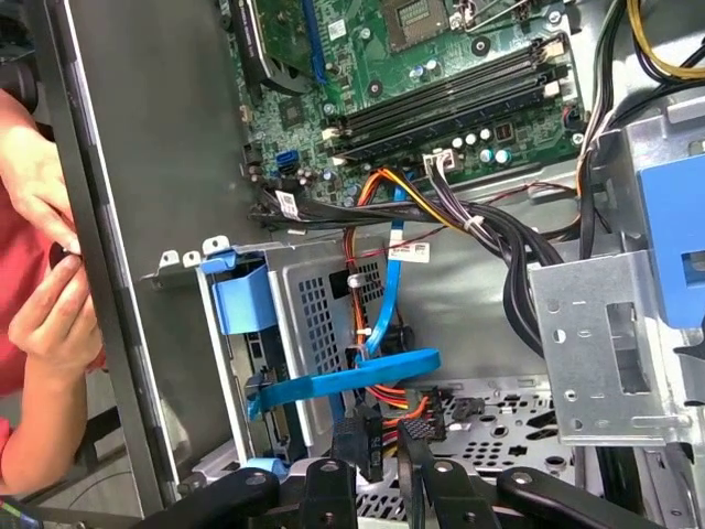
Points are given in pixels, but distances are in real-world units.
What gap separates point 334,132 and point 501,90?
0.115 meters

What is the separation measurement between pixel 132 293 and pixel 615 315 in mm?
221

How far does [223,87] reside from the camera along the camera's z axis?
35.7 cm

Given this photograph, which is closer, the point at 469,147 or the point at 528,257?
the point at 528,257

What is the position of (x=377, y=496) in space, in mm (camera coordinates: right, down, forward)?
(13, 106, 202)

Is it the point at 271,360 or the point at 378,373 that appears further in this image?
the point at 271,360

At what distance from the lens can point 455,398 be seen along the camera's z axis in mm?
308

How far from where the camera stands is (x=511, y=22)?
0.270m

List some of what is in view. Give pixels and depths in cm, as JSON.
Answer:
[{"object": "blue carrier", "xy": [243, 301], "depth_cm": 21.0}]

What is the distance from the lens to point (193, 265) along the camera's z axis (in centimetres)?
22.1

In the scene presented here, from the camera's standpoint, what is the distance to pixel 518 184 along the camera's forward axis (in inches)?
11.24

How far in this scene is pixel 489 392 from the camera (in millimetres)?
315

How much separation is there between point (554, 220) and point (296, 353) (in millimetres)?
187

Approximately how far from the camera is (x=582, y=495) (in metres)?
0.101

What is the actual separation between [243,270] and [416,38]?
7.97 inches

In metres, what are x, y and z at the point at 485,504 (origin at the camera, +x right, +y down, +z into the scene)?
(0.030, 0.052, 0.096)

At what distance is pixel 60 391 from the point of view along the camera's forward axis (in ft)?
1.765

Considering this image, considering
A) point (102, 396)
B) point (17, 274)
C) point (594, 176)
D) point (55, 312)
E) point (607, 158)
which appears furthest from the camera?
point (102, 396)
